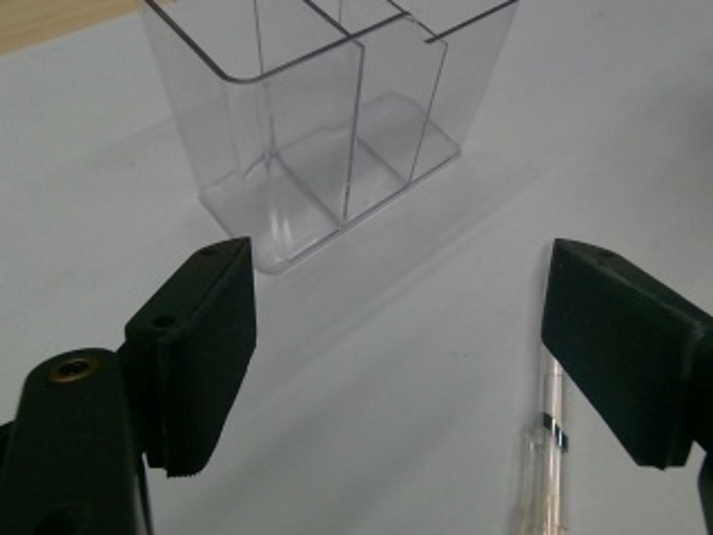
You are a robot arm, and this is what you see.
In camera coordinates, the point at (328, 455) has a depth of 0.17 m.
In this image, the depth of the holder @ (330, 114) is roughly 0.16 m.
The camera depth at the point at (542, 228) is 0.23 m.
The 3D distance between the pen @ (547, 446) and the holder @ (330, 114) comes to 0.14 m.
The distance of the point at (451, 143) from the point at (542, 228) is about 0.06 m.
